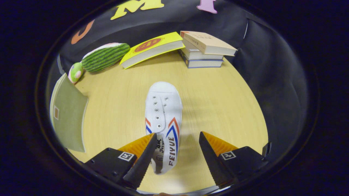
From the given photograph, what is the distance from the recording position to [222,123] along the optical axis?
211 millimetres

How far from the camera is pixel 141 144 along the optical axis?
0.333 feet

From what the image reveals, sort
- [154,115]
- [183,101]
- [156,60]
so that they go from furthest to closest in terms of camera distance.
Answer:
[156,60] > [183,101] > [154,115]

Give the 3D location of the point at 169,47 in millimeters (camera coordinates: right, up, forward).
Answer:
(-26, 210, 261)

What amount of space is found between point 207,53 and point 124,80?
0.319 meters

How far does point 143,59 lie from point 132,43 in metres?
0.330

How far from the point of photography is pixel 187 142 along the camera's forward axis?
180mm

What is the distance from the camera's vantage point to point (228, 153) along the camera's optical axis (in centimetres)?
6.4

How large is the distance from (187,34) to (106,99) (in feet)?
1.487

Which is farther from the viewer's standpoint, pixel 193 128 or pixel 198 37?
pixel 198 37

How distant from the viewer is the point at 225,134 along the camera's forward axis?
0.633 ft

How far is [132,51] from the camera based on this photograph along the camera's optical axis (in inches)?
11.99

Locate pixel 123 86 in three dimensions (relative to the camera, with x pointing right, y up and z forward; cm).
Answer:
(-18.7, 5.2, 26.1)

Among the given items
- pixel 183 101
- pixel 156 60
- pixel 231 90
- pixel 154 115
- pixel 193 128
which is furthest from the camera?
pixel 156 60

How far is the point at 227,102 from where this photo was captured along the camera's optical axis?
0.819 ft

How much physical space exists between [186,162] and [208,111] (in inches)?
6.51

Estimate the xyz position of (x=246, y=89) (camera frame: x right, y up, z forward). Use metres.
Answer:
(0.297, 0.048, 0.286)

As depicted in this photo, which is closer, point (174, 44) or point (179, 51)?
point (174, 44)

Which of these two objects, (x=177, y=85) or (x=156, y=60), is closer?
(x=177, y=85)

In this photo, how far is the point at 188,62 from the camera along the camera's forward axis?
0.298 metres

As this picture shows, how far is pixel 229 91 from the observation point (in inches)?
10.79

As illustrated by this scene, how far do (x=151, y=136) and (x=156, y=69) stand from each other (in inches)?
11.09

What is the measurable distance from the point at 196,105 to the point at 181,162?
17.6cm
